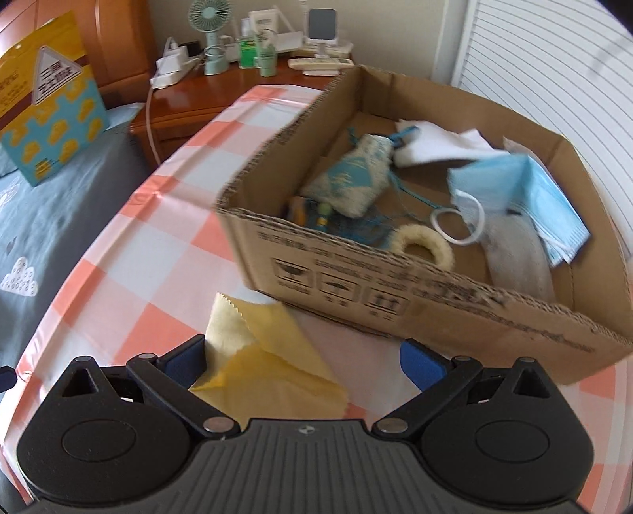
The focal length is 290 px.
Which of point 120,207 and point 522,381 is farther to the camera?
point 120,207

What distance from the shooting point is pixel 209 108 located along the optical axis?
45.5 centimetres

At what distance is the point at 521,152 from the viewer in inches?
7.57

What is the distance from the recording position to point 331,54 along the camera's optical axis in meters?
0.560

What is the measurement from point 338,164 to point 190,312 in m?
0.148

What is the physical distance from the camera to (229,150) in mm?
281

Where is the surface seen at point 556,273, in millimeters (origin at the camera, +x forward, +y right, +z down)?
(175, 202, 1)

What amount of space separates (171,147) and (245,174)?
0.489 metres

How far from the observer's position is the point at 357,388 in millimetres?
161

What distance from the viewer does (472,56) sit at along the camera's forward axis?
21.98 inches

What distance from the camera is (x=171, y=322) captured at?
0.187 metres

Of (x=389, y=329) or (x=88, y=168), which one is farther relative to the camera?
(x=88, y=168)

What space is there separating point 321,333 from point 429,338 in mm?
65

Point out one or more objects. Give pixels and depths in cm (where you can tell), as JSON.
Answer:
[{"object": "teal knitted pouch", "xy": [348, 178], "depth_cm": 19.3}, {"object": "yellow cloth", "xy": [269, 356]}, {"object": "cardboard box", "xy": [455, 305], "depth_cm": 11.9}, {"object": "white cloth", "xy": [439, 142], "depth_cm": 20.8}, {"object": "fuzzy ring", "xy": [423, 241]}]

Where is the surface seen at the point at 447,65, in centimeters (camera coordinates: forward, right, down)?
(66.5, 43.3, -63.6)

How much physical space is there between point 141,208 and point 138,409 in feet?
0.772

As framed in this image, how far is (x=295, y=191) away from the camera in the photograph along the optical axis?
211 millimetres

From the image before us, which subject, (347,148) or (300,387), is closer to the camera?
(300,387)
